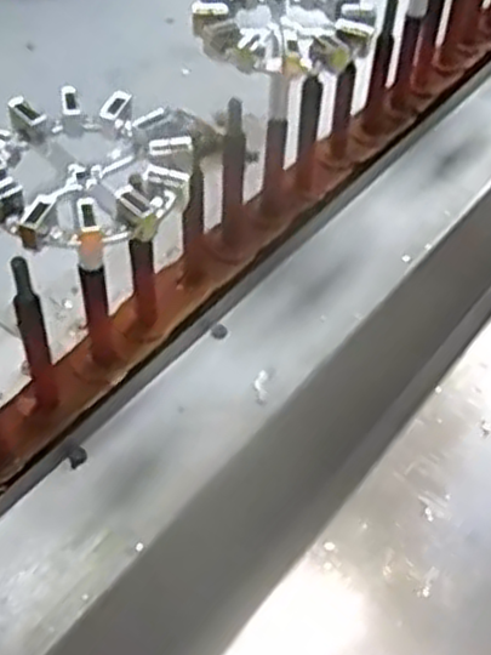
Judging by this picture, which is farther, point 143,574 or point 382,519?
point 382,519

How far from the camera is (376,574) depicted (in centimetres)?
72.7

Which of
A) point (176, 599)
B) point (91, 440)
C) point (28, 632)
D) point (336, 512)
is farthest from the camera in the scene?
point (336, 512)

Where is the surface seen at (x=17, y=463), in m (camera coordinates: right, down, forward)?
(-0.147, 0.089, 0.555)

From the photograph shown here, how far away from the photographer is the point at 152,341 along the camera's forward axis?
63.5 centimetres

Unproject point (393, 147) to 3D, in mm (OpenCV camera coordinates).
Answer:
(139, -168, 825)

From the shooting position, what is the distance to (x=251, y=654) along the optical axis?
2.205 ft

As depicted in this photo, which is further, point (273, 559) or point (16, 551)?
point (273, 559)

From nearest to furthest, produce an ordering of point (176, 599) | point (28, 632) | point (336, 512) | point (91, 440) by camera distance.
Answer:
point (28, 632) → point (91, 440) → point (176, 599) → point (336, 512)

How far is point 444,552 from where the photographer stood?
0.740 metres

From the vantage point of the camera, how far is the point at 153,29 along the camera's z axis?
1.007 metres

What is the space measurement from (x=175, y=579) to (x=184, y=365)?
0.172 metres

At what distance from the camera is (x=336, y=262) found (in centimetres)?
72.6

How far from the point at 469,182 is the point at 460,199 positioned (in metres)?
0.029

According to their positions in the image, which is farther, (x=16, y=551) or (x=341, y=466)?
(x=341, y=466)

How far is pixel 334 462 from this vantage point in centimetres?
76.9

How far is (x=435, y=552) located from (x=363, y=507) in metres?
0.074

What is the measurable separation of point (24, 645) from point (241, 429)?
0.206 meters

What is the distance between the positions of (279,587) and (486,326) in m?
0.394

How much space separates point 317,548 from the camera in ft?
2.404

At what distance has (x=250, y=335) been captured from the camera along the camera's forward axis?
66.9cm

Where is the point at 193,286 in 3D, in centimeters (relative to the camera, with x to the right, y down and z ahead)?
(-4.0, -3.0, 67.1)

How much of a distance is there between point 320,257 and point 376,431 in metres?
0.182
